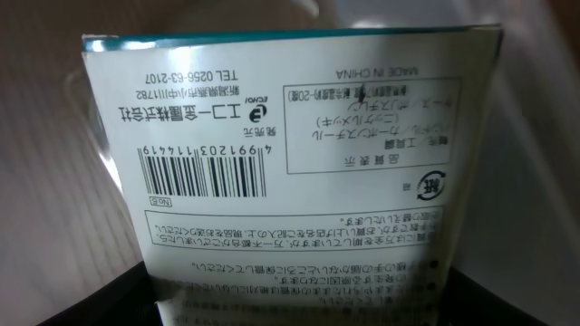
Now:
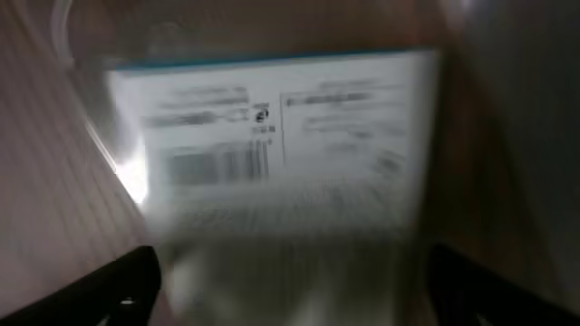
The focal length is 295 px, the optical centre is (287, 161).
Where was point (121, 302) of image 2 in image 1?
on the gripper
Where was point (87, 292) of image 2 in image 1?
on the gripper
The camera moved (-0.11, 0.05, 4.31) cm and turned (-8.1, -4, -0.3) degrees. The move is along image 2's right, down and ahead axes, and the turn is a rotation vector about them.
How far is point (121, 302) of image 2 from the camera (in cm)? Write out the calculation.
In image 1: it moves with the camera, so can't triangulate
Depth by eye ~ 7.8 cm
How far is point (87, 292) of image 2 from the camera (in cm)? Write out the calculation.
In image 1: it moves with the camera, so can't triangulate
Depth by eye ~ 6.3 cm
